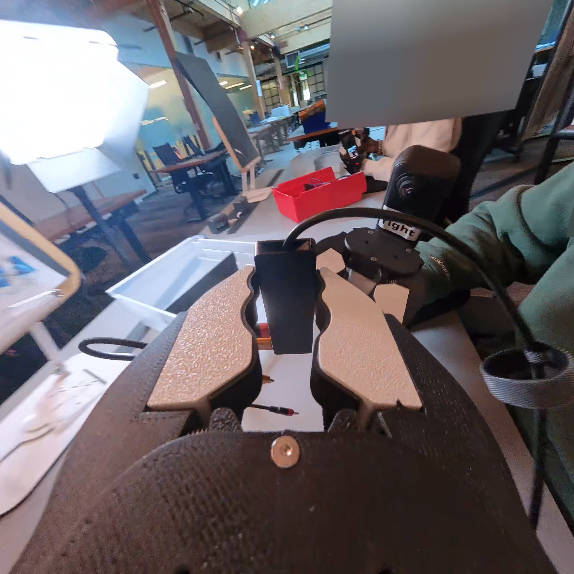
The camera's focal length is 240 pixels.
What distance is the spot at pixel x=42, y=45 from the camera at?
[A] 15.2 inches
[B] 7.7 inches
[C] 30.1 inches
[A]
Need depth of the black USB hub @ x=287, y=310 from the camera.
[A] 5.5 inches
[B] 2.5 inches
[A]
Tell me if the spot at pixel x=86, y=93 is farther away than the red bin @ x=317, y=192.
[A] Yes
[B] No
[B]
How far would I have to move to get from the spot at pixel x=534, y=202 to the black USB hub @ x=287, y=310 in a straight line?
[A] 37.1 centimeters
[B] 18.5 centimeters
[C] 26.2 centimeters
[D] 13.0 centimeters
[A]
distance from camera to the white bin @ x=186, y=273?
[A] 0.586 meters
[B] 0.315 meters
[A]
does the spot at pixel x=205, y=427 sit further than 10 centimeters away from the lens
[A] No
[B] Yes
[A]
